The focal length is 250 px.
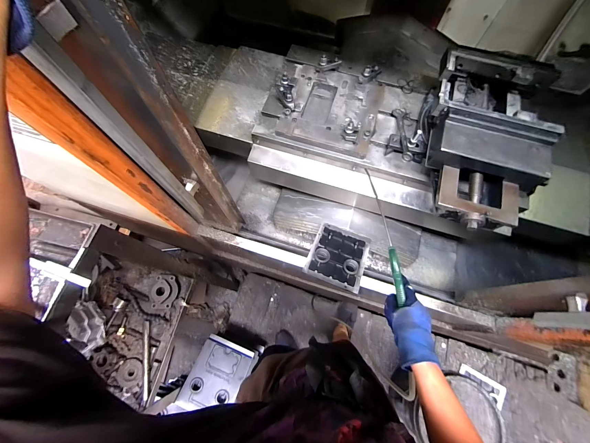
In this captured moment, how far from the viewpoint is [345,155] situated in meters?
0.89

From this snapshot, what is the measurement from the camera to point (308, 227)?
1.08 metres

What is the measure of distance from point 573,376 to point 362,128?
0.89 metres

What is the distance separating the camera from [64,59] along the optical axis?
0.945 feet

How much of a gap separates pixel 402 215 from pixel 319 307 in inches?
24.43

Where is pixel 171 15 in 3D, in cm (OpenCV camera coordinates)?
(-66.6, -111.2, 137.2)

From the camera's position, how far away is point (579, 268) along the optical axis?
113.3cm

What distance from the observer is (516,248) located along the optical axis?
1185 mm

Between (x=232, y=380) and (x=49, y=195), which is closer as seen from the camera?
(x=232, y=380)

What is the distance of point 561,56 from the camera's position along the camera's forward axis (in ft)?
4.15

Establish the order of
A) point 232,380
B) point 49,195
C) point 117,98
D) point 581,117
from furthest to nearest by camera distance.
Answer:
point 49,195, point 581,117, point 232,380, point 117,98

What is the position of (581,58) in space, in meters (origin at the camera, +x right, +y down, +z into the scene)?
(1.394, -0.790, 1.236)

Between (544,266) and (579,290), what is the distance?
81.6 centimetres

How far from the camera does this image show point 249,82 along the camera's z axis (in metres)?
1.04

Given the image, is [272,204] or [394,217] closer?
[394,217]

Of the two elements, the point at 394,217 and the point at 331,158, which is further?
the point at 394,217

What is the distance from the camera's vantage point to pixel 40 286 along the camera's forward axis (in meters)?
0.48

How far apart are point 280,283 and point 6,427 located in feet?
4.10

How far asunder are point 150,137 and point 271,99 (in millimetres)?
557

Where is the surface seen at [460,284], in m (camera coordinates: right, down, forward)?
(0.715, 0.272, 1.096)

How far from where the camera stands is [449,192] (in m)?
0.72

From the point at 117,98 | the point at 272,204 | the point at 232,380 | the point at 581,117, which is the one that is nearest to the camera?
the point at 117,98

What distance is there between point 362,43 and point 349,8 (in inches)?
7.00
